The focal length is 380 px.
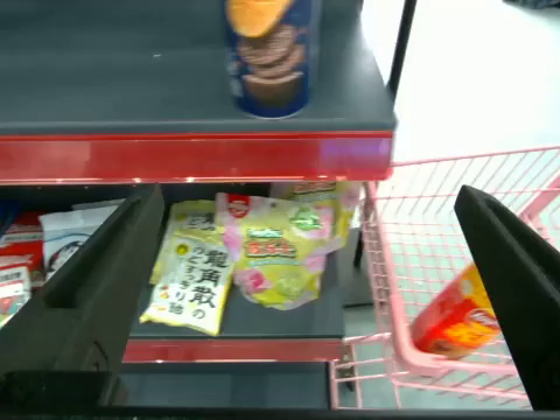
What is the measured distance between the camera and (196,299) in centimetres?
65.0

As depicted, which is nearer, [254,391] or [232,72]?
[232,72]

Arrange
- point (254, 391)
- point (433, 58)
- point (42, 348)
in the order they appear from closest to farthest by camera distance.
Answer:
point (42, 348) < point (254, 391) < point (433, 58)

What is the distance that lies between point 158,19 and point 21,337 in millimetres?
483

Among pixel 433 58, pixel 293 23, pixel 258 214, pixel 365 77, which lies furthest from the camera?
pixel 433 58

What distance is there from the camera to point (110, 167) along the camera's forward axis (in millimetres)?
322

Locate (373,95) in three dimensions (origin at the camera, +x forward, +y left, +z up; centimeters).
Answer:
(33.2, -8.0, 9.7)

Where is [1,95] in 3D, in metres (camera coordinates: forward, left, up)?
(0.358, 0.256, 0.106)

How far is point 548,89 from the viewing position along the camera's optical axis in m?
1.967

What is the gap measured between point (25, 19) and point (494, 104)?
1.983m

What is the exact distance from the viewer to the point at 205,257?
700 millimetres

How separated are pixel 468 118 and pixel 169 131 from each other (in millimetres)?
1843

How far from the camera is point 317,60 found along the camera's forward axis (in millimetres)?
374

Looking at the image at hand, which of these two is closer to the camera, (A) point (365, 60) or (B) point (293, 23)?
(B) point (293, 23)

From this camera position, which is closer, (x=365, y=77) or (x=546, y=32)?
(x=365, y=77)

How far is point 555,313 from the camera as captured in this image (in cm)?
8.1

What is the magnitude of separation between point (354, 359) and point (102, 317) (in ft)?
3.390

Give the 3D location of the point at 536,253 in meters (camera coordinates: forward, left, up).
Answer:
(0.096, -0.063, -0.011)

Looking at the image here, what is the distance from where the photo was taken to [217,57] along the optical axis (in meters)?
0.390

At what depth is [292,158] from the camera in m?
0.317

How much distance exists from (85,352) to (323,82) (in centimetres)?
31.4

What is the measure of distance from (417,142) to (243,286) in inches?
52.88

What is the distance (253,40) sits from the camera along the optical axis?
0.268 metres
